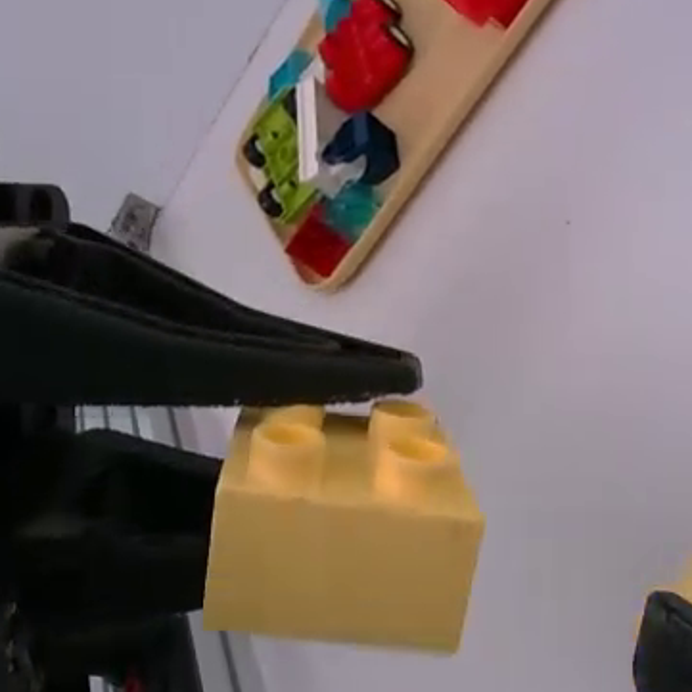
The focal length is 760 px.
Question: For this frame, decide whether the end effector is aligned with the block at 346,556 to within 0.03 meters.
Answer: Yes.

